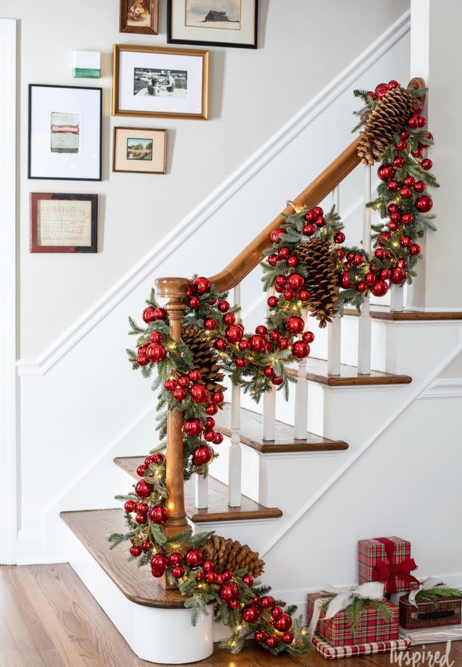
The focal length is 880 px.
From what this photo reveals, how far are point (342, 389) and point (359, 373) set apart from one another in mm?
115

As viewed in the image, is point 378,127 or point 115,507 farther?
point 115,507

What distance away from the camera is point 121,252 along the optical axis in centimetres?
386

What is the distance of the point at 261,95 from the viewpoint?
4015mm

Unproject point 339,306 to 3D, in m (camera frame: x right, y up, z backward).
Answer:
(0.37, 0.09, -3.03)

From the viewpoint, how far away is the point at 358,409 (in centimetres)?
313

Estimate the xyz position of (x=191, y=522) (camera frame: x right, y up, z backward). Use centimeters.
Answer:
(-13, -62, -291)

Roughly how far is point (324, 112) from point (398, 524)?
1969mm

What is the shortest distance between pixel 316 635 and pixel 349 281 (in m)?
1.20

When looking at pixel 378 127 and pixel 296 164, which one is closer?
pixel 378 127

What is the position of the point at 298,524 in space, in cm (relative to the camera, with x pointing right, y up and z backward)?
(23, -66, -306)

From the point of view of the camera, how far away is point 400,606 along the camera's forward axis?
304 centimetres

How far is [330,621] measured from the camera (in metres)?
2.87

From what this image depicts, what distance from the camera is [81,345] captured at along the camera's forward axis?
3.82m

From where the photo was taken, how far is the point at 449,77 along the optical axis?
322cm

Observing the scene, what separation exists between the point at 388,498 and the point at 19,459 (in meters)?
1.57

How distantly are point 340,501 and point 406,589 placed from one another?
0.38m

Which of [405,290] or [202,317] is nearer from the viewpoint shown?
[202,317]

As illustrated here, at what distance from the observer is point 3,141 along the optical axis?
3670mm

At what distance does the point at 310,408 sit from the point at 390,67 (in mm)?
1867

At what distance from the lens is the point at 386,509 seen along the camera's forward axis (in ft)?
10.4
